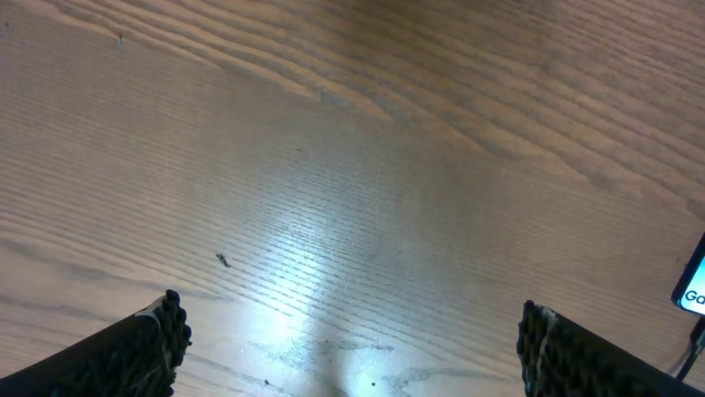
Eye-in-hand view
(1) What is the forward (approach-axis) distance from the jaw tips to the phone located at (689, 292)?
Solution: 15.6 centimetres
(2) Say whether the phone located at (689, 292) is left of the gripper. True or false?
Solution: false
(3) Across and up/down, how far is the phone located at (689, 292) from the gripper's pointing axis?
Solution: right 27.3 centimetres, then down 12.4 centimetres
